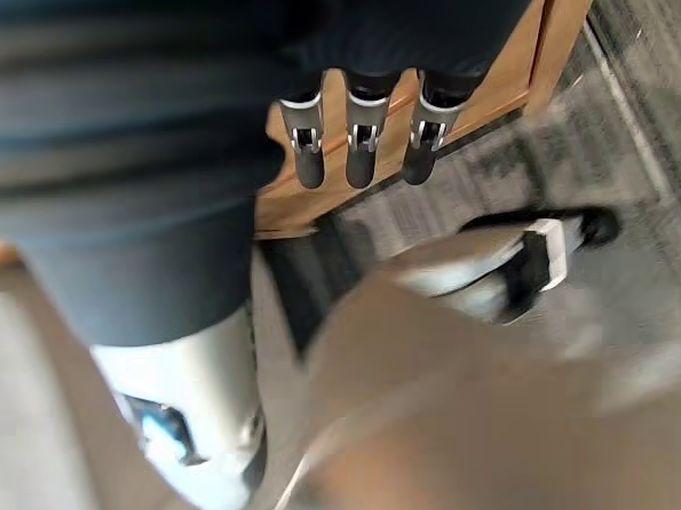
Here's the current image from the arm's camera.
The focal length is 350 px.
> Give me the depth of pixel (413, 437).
11.0 cm
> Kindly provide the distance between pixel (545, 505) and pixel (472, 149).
64.9 cm
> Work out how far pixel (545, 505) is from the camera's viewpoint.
8.5 cm
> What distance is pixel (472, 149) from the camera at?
64.8 cm
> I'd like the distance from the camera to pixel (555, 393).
11.0 cm
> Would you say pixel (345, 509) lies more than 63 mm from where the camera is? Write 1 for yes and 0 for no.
1
